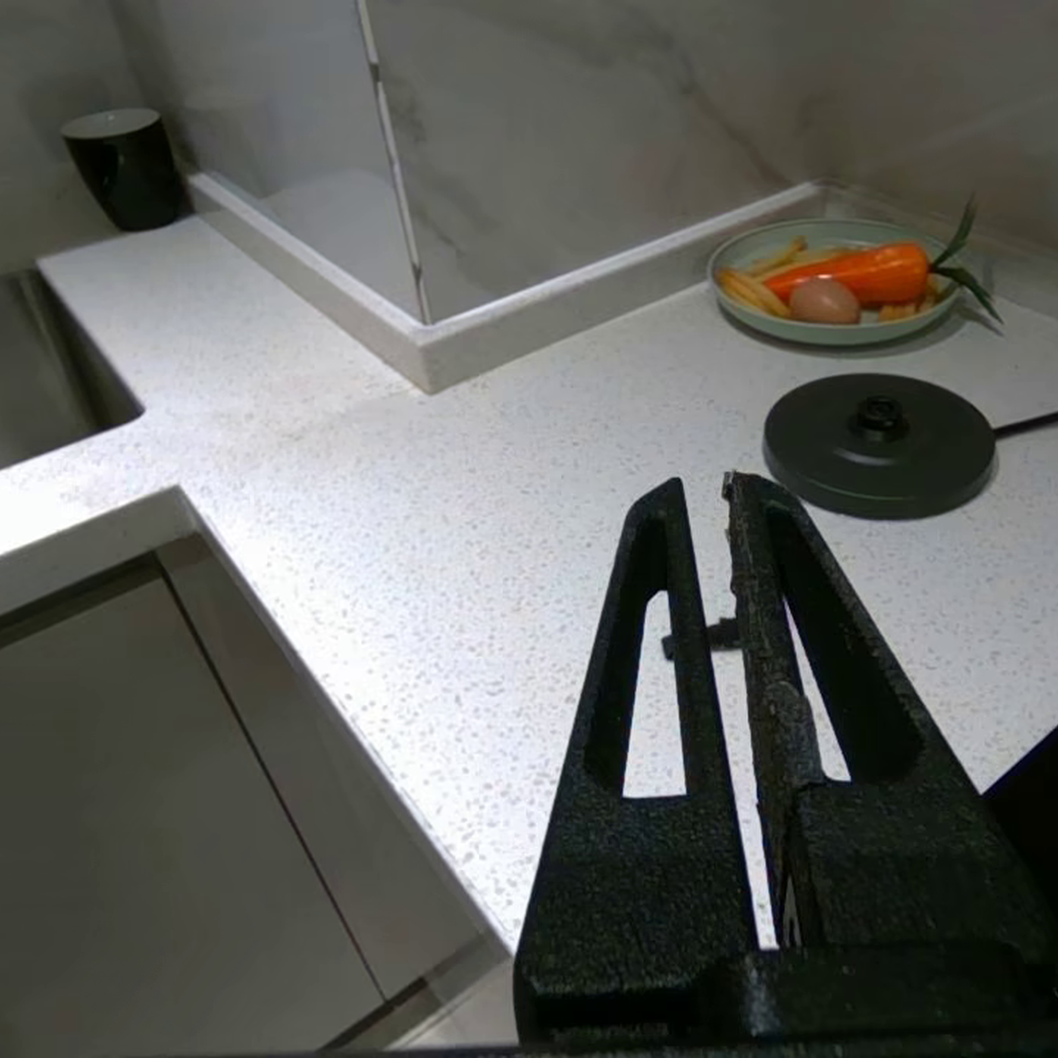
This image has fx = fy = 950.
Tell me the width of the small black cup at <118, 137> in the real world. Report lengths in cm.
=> ~8.7 cm
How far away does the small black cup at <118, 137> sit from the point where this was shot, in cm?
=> ~89.8 cm
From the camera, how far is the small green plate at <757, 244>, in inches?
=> ~31.6 in
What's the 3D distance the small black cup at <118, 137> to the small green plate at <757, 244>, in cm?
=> ~61.9 cm
